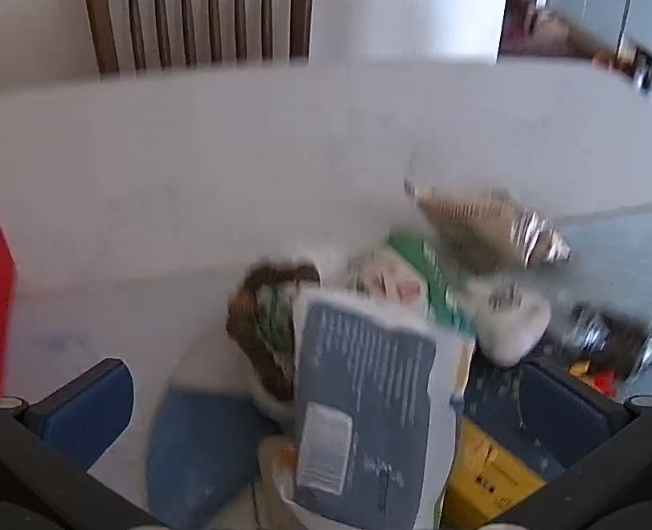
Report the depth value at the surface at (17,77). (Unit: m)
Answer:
around 1.121 metres
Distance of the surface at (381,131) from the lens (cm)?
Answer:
around 50.1 centimetres
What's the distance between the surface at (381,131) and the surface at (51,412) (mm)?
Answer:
around 436 millimetres
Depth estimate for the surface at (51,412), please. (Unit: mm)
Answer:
around 100 millimetres
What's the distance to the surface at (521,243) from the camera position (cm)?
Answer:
around 34.3 centimetres
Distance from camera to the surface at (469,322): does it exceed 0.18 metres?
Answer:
yes
